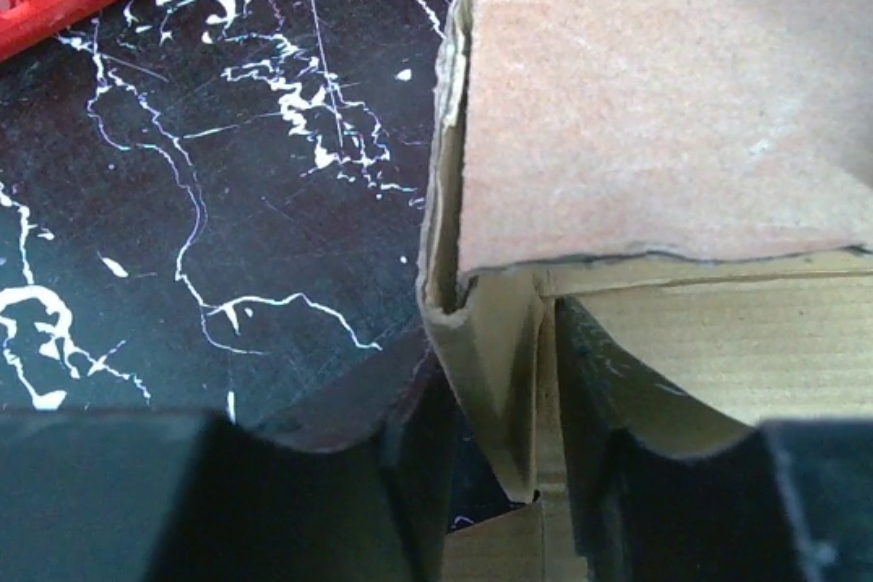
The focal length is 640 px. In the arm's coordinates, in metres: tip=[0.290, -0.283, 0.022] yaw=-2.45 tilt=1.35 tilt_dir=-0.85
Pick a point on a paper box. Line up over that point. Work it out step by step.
Paper box: at (709, 153)
Going straight down, the gripper lands at: (507, 313)
Offset right in the image: about 0.032 m
Offset up in the image: about -0.013 m, after correcting for the viewing angle (in raw pixels, the point is above the landing spot)
Image right, in the arm's axes = (cos(yaw), sin(yaw)) = (cos(-2.45), sin(-2.45)) = (-0.770, -0.638)
Image up, in the arm's axes = (-sin(yaw), cos(yaw)) = (0.638, -0.770)
Move = offset right * image right + offset up * image up = 0.032 * (-0.770, -0.638) + (-0.013) * (0.638, -0.770) = (-0.033, -0.010) m
Goal = tip + move = (0.290, -0.283) + (-0.033, -0.010) = (0.257, -0.293) m
Distance to move = sqrt((-0.033)^2 + (-0.010)^2) = 0.034 m
Lined up before moving (within 0.02 m)? 0.034 >= 0.02, so no
